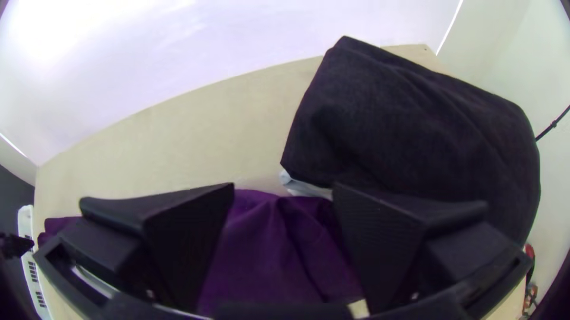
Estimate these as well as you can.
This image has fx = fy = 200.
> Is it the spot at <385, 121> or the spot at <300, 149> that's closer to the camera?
The spot at <385, 121>.
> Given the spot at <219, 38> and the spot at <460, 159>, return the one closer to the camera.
The spot at <460, 159>.
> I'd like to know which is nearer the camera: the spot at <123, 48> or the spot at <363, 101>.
The spot at <363, 101>.
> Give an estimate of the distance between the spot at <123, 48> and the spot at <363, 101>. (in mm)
About 452 millimeters.
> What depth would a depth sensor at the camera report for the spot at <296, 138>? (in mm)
About 175 millimeters.
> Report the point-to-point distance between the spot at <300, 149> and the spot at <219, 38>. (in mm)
About 332 millimeters.
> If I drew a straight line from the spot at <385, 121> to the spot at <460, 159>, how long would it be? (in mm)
About 72 millimeters.
